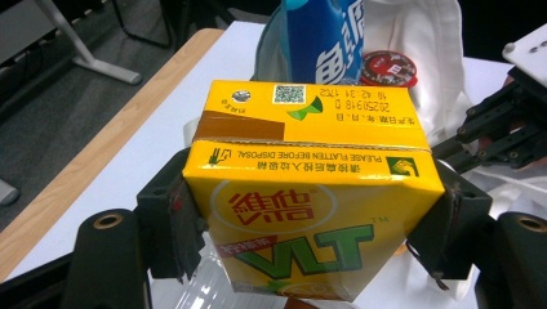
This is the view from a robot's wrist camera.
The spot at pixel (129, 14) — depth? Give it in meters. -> 1.859
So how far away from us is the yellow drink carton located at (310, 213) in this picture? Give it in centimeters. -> 8.2
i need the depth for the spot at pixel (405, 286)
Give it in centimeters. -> 25.2
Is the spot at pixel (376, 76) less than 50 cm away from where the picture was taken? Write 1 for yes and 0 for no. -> 1
